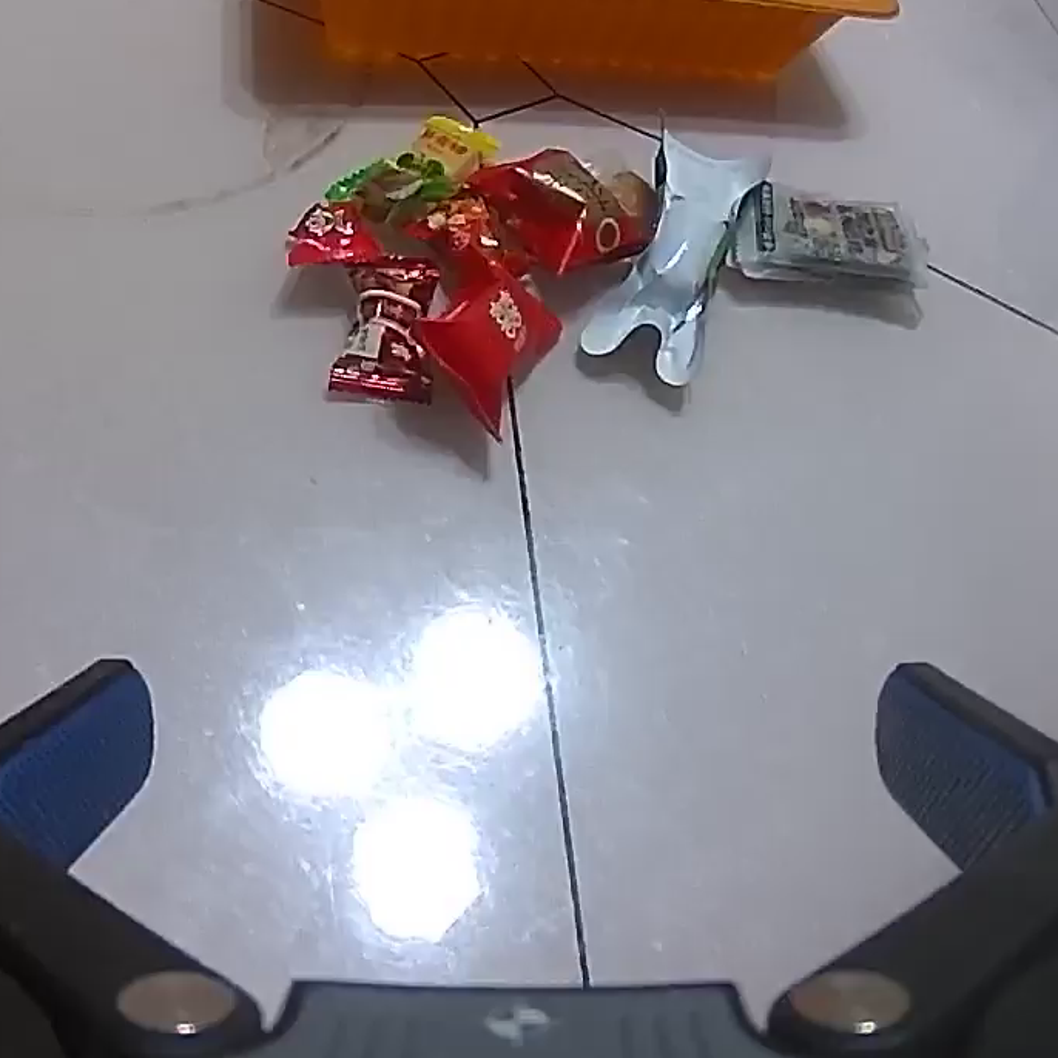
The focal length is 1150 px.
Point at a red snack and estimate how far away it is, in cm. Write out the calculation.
Position in the image: (394, 290)
Edge pixels: (378, 399), (390, 259)
Span in the image = sqrt((390 - 378)^2 + (399 - 259)^2) = 141 px
Physical span ≈ 5.0 cm
Depth = focal length * physical span / span in the image = 1150 * 5.0 / 141 = 40.8 cm
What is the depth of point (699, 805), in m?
0.32
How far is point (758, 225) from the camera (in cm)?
44.4
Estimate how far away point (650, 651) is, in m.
0.35
